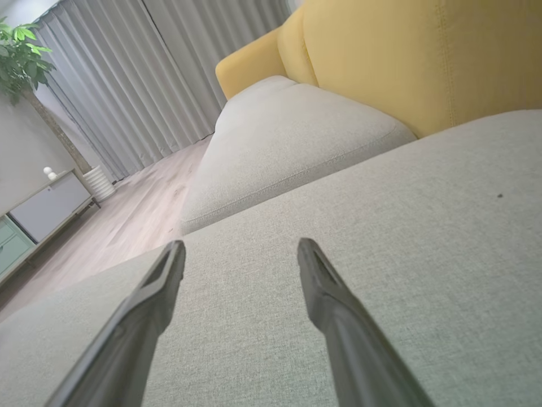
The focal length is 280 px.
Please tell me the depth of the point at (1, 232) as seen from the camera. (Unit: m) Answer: 1.779 m
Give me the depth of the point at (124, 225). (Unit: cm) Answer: 196.6 cm
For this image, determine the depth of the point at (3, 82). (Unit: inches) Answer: 98.3 in
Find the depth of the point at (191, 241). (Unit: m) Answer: 0.421 m
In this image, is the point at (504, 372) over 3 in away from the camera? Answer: Yes
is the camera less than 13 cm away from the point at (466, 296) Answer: No
